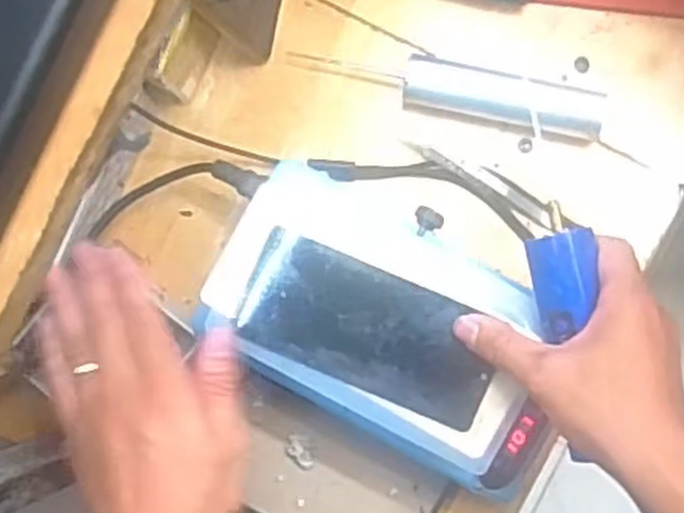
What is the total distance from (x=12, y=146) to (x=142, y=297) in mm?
243

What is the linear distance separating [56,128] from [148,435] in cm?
23.9

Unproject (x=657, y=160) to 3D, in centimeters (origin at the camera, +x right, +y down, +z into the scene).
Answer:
(22.8, -6.8, 61.4)

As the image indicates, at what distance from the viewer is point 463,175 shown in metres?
0.616

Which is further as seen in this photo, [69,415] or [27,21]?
[69,415]

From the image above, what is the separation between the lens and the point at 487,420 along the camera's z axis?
0.482 m

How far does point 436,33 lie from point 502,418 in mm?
293

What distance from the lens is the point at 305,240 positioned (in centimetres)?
49.0

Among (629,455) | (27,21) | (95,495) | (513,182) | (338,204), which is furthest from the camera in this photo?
(513,182)

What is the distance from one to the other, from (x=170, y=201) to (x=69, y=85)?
1.327ft

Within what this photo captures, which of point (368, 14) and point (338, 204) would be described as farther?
point (368, 14)

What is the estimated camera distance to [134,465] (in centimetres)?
43.7

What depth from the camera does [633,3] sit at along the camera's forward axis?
23.99 inches

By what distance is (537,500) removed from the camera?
4.206ft

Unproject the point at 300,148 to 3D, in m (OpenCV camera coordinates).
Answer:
(-0.029, -0.077, 0.629)

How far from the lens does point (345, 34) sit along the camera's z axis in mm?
635

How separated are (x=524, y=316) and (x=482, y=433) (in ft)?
0.237

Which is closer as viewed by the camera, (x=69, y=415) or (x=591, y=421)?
(x=591, y=421)

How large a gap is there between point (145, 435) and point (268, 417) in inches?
7.25

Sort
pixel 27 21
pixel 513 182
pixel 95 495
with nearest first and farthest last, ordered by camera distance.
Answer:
pixel 27 21 < pixel 95 495 < pixel 513 182

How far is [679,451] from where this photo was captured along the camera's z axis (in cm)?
39.4

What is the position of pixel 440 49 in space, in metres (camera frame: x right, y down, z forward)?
(0.072, -0.149, 0.632)

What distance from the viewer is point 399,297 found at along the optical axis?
489 mm
